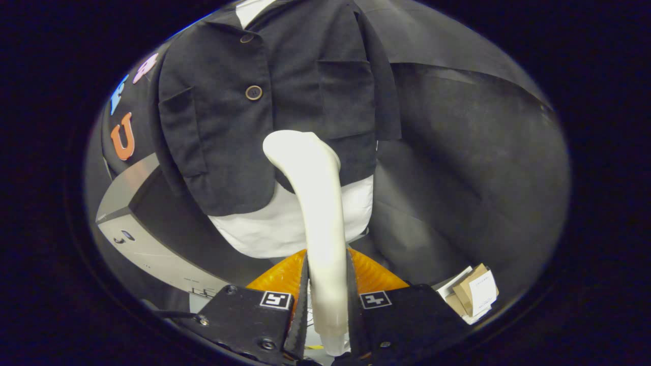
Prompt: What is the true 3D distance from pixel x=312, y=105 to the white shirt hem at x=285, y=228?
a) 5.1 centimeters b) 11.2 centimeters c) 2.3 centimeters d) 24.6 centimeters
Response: d

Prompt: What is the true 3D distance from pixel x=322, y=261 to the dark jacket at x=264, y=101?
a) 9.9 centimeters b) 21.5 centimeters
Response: b

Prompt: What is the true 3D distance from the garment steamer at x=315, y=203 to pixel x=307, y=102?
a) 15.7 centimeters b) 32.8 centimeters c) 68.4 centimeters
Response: a

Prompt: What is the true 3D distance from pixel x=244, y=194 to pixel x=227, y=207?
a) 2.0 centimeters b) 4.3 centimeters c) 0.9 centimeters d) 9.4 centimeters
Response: b

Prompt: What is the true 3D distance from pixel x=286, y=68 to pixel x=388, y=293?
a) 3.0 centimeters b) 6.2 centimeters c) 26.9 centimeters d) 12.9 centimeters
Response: c

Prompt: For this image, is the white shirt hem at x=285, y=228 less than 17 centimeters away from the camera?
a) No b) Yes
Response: a

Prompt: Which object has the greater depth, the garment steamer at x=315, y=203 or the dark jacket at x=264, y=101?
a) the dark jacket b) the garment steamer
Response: a

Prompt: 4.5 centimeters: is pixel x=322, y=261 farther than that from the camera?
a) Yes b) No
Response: a

